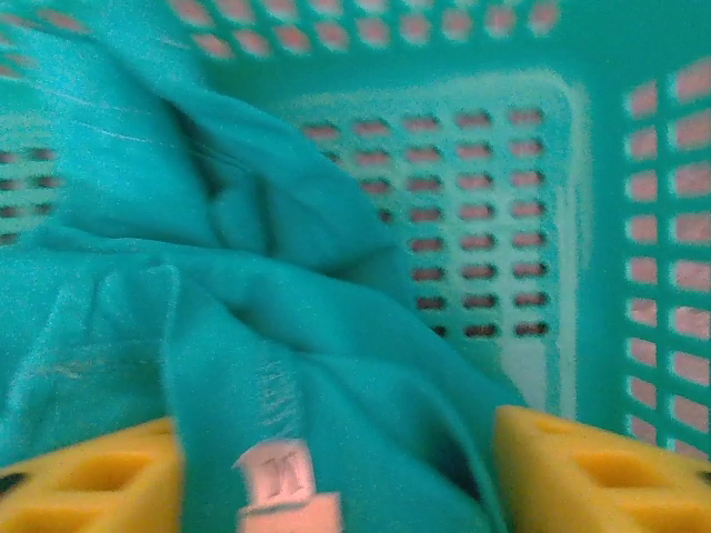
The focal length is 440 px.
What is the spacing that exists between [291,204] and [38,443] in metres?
0.08

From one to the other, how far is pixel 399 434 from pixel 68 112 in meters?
0.12

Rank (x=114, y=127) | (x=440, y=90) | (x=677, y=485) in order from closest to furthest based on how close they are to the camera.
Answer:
(x=677, y=485) < (x=114, y=127) < (x=440, y=90)

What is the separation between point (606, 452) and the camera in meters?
0.07

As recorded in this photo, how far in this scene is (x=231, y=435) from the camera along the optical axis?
0.07 metres

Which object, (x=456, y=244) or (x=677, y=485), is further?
(x=456, y=244)

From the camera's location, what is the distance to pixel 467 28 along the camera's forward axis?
0.427ft

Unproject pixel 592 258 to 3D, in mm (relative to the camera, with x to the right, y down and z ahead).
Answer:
(79, -2, 146)

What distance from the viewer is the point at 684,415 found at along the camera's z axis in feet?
0.45

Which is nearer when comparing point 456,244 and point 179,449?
point 179,449

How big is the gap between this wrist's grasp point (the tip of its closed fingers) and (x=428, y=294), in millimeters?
66

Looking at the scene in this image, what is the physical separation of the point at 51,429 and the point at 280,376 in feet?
0.15

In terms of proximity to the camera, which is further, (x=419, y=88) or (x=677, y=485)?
(x=419, y=88)

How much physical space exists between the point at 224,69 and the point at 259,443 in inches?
4.84

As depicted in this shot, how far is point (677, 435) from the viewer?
137mm

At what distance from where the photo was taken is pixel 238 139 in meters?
0.13

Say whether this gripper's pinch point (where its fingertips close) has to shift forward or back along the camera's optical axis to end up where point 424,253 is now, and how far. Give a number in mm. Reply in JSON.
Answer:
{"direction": "forward", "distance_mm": 56}

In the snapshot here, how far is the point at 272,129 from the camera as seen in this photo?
0.416ft

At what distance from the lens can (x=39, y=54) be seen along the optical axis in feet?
0.40

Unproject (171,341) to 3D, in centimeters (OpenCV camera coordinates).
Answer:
(-3.4, 1.4, 7.9)

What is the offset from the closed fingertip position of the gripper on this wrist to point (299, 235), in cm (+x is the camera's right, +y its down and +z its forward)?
(-1.9, -4.4, 4.3)

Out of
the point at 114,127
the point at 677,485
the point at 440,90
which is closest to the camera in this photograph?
the point at 677,485

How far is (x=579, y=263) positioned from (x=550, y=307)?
0.02 m

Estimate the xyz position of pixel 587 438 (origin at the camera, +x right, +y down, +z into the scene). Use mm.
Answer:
(39, 30, 74)

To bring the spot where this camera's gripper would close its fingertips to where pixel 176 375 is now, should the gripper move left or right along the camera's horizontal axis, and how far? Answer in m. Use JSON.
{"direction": "left", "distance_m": 0.032}

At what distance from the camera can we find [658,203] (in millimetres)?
133

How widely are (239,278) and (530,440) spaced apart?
7.0cm
